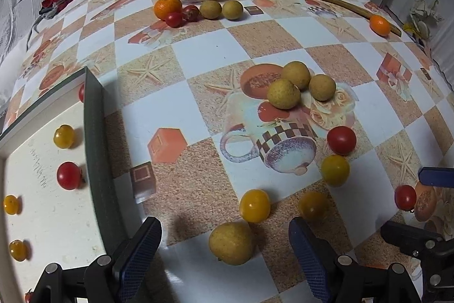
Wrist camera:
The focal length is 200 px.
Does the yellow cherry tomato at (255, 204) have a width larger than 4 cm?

No.

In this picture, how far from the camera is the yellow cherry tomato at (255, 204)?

Approx. 11.9 cm.

